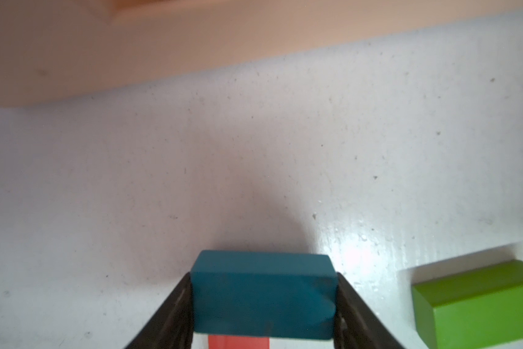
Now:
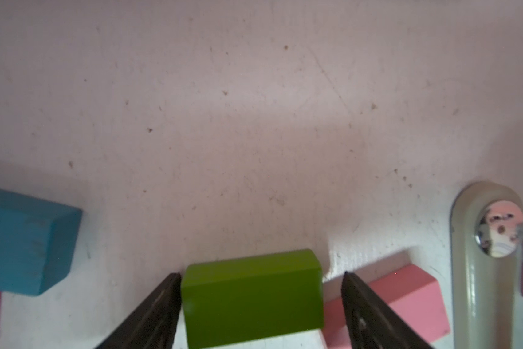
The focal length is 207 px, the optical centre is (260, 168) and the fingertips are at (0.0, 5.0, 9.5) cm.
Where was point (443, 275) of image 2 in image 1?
out of view
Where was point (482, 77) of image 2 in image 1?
out of view
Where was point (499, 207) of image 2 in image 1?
out of view
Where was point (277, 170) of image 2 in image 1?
[486, 193]
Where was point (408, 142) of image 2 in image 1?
out of view
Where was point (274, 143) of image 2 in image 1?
[482, 169]
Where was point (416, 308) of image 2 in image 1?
out of view
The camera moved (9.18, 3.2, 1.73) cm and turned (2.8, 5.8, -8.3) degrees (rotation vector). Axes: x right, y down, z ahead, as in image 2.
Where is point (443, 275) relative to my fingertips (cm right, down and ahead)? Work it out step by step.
Same point in image 1: out of view, so can't triangulate
Depth by eye ~ 11.2 cm
Right of the camera ~ 10.0 cm
Down from the camera ~ 5.5 cm
Offset = (right, down, depth) - fingertips = (10.0, 5.5, 11.2) - (0.0, 5.0, 9.5) = (10.0, 0.5, 1.7) cm
Between the fingers? no
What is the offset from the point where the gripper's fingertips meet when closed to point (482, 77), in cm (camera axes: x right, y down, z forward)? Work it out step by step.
Same point in image 1: out of view, so can't triangulate
Depth by eye ~ 10.4 cm
Right of the camera ~ 11.3 cm
Down from the camera ~ -4.3 cm
Offset = (right, down, depth) - fingertips = (11.3, -4.3, 10.4) - (0.0, 5.0, 9.5) = (11.3, -9.3, 0.9) cm
Between the fingers? no
